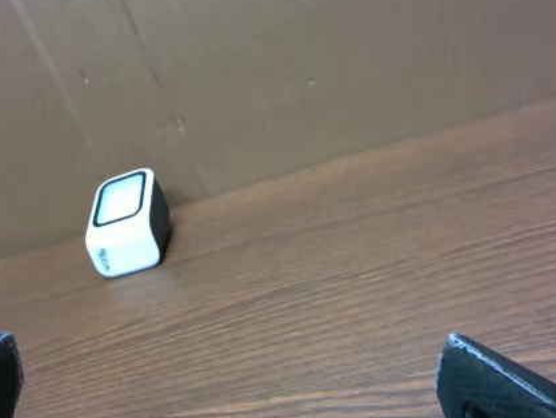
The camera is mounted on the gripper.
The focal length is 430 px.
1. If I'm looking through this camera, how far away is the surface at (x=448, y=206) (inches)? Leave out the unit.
17.4
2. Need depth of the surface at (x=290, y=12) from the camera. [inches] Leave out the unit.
20.9
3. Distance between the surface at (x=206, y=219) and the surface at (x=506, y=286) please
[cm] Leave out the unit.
37.0
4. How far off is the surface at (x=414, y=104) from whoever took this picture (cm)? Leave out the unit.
58.4
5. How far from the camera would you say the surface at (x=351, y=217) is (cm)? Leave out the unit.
47.8
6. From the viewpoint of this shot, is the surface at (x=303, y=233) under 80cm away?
yes
